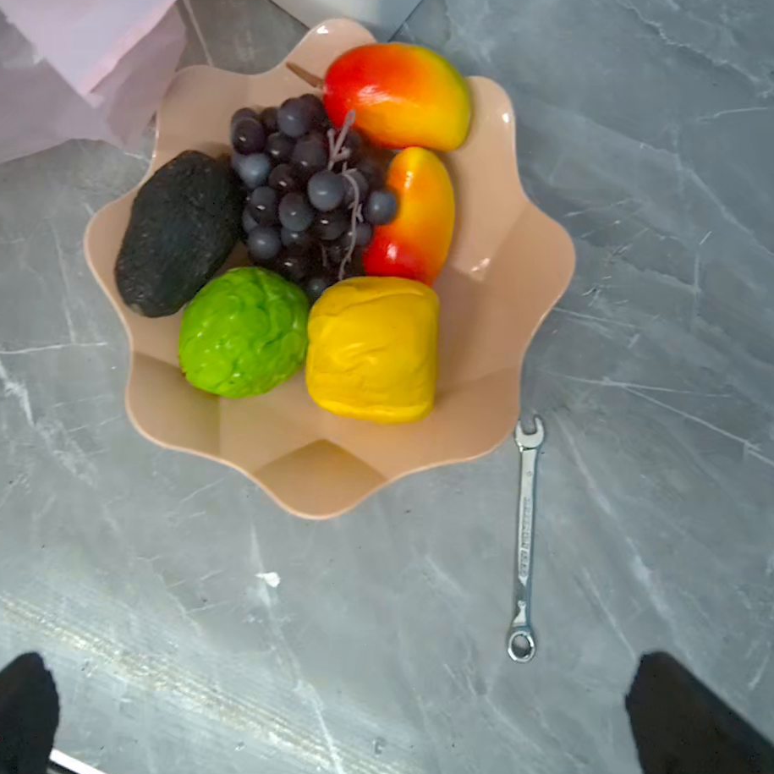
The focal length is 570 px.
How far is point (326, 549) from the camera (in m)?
0.338
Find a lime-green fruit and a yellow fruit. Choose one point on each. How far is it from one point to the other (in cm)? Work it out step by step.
Lime-green fruit: at (242, 343), depth: about 28.1 cm
Yellow fruit: at (371, 325), depth: about 27.6 cm
Offset in the image plane: about 6.4 cm
Depth offset = 28.1 - 27.6 = 0.5 cm
Distance = sqrt(offset in the image plane^2 + depth offset^2) = sqrt(6.4^2 + 0.5^2) = 6.4 cm
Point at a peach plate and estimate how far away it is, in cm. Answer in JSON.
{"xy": [321, 459], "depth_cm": 30.8}
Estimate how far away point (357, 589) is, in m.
0.334
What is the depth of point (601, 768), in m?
0.317
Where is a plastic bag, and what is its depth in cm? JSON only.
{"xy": [61, 22], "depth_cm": 24.0}
